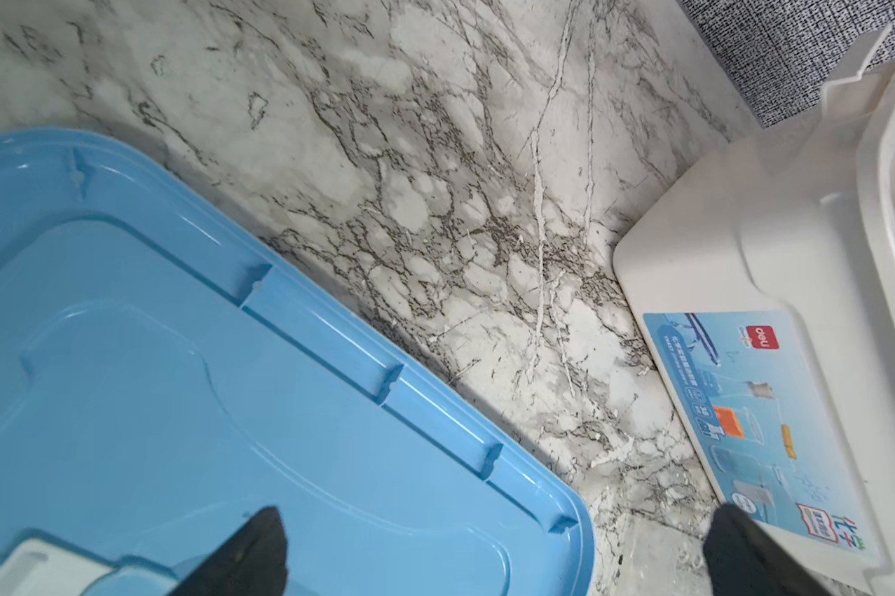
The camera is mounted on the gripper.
Relative to my gripper, is the blue lid seen at (80,375) on the left or the right?
left
Tell me how much farther the gripper must advance to line up with the blue lid seen at (80,375). I need it in mm. No need to be exact.
~71 mm
